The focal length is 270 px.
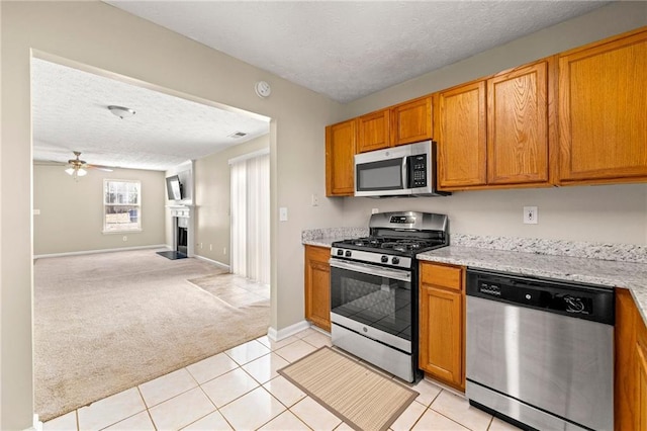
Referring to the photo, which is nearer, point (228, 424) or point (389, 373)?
point (228, 424)

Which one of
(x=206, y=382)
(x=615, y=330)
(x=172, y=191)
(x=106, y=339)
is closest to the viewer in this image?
(x=615, y=330)

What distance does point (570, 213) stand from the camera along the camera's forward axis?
1911 mm

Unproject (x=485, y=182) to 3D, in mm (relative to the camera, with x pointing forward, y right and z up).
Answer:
(2027, 1201, 243)

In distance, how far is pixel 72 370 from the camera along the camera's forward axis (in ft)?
7.12

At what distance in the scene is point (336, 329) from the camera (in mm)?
2500

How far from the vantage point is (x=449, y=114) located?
2.17m

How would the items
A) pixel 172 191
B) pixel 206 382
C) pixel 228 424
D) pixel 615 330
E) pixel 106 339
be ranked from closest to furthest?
pixel 615 330 → pixel 228 424 → pixel 206 382 → pixel 106 339 → pixel 172 191

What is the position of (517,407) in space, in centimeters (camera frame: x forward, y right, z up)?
(157, 111, -110)

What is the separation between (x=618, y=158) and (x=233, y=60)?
2.75m

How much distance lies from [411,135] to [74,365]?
3415mm

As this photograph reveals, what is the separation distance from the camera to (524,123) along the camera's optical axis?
184 cm

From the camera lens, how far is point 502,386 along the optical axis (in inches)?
63.9

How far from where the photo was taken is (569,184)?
1.71m

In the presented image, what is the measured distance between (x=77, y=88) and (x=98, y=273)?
13.2 ft

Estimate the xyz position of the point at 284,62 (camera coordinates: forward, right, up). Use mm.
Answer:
(2420, -344, 1354)

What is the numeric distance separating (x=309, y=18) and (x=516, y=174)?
1766mm

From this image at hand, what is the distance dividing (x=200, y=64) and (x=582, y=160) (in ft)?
8.90

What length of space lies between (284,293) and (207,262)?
442 centimetres

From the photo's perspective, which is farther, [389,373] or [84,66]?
[389,373]

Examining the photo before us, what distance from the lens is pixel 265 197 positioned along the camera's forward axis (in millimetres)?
4578

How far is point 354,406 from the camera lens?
5.84 feet

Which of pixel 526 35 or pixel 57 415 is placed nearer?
pixel 57 415
